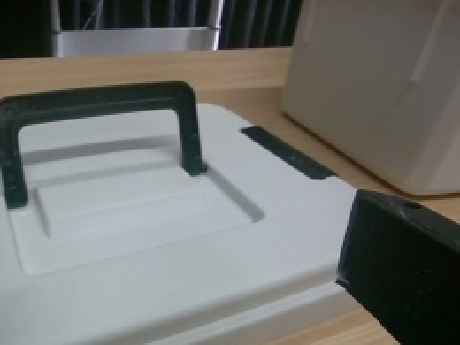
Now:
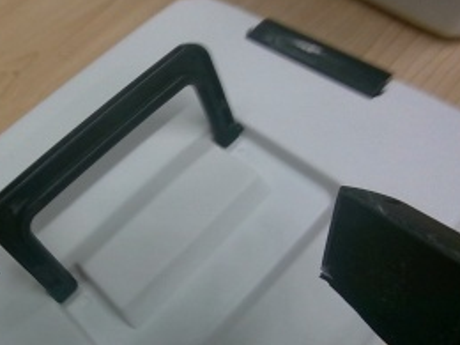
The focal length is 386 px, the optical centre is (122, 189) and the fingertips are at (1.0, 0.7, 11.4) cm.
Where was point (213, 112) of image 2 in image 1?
[185, 141]
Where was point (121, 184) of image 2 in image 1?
[97, 163]
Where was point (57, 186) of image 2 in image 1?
[51, 114]
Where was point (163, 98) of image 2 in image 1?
[149, 104]
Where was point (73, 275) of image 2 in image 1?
[28, 193]
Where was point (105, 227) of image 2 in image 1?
[69, 177]
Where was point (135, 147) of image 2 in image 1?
[121, 151]
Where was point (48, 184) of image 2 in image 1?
[45, 107]
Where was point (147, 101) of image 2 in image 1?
[135, 98]
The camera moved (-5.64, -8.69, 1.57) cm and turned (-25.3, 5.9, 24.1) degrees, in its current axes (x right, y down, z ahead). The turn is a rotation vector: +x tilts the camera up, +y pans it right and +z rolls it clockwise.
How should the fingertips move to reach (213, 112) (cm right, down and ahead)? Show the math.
Match in image 1: (185, 141)
Lens distortion: small
With the camera's turn undone = (185, 141) rotated by (25.3, -5.9, -24.1) degrees = (84, -67)
Shift in y = -67 - 112 = -179 px
Pixels from centre = -67 - 189 = -256 px
Depth = (focal length * move down - pixels from centre * move ahead) / shift = (386 * (-8.69) - (-256) * 1.57) / (-179) = (-3354.34 - (-401.92)) / (-179) = -2952.42 / (-179) = 16.5 cm
Right of the camera = (x - centre x) * depth / focal length = (213 - 122) * 16.5 / 386 = 3.9 cm
Down from the camera = (y - centre y) * depth / focal length = (112 - 189) * 16.5 / 386 = -3.3 cm
Offset = (right, down, depth) - fingertips = (3.9, -3.3, 16.5) - (1.0, 0.7, 11.4) = (2.9, -4.0, 5.1) cm
Between the fingers? no
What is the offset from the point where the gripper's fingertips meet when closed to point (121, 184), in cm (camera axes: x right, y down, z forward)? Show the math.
Match in image 1: (97, 163)
Lens distortion: small
With the camera's turn undone = (97, 163) rotated by (25.3, -5.9, -24.1) degrees = (2, 2)
Shift in y = 2 - 184 = -182 px
Pixels from centre = 2 - 189 = -187 px
Depth = (focal length * move down - pixels from centre * move ahead) / shift = (386 * (-8.69) - (-187) * 1.57) / (-182) = (-3354.34 - (-293.59)) / (-182) = -3060.75 / (-182) = 16.8 cm
Right of the camera = (x - centre x) * depth / focal length = (121 - 122) * 16.8 / 386 = 0.0 cm
Down from the camera = (y - centre y) * depth / focal length = (184 - 189) * 16.8 / 386 = -0.2 cm
Offset = (right, down, depth) - fingertips = (0.0, -0.2, 16.8) - (1.0, 0.7, 11.4) = (-1.0, -0.9, 5.4) cm
Between the fingers? no
